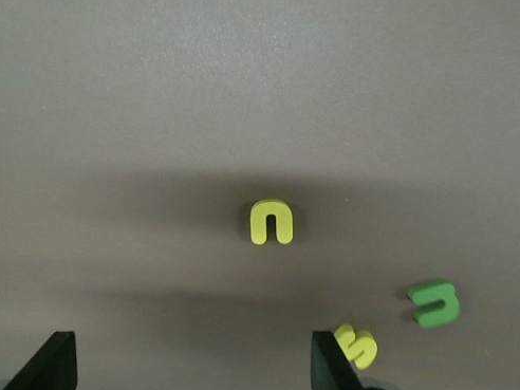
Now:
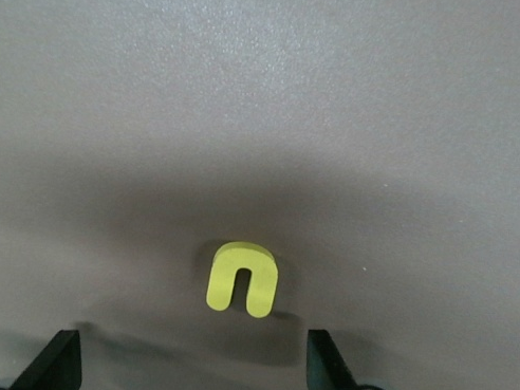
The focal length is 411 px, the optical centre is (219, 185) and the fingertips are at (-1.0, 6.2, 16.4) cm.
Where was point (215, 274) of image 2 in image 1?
[253, 221]
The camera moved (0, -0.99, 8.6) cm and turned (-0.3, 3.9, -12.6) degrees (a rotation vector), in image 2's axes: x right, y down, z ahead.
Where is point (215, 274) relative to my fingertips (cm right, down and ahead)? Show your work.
In image 1: (253, 221)
Lens distortion: small
With the camera's turn undone = (253, 221) rotated by (0.3, -3.9, 12.6) degrees = (217, 222)
Parallax in y = 222 - 274 = -52 px
Pixels from centre = 222 - 185 = 37 px
Depth = (focal length * move down - pixels from centre * move ahead) / parallax = (411 * (-0.99) - 37 * 8.6) / (-52) = (-406.89 - 318.2) / (-52) = -725.09 / (-52) = 13.9 cm
Right of the camera = (x - centre x) * depth / focal length = (215 - 219) * 13.9 / 411 = -0.1 cm
Down from the camera = (y - centre y) * depth / focal length = (274 - 185) * 13.9 / 411 = 3.0 cm
From the fingertips = (right, down, depth) - fingertips = (-0.1, 3.0, 13.9) - (-1.0, 6.2, 16.4) = (0.9, -3.2, -2.5) cm
Between the fingers? no
